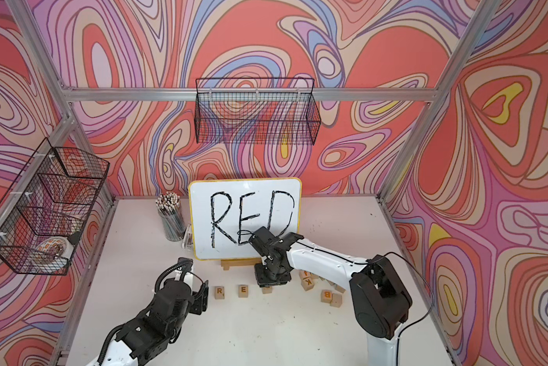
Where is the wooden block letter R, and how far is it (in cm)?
(219, 292), 91.8 cm
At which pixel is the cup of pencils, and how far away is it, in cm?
(169, 205), 94.7 cm
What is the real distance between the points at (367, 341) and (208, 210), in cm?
55.1
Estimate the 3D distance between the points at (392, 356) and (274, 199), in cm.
50.4
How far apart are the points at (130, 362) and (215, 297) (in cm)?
43.1
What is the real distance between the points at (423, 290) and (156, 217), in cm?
96.7
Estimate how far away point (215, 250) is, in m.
0.955
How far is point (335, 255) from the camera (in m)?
0.586
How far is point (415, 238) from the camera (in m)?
1.050
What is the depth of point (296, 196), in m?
0.890
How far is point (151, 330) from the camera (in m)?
0.591
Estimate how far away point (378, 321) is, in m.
0.502
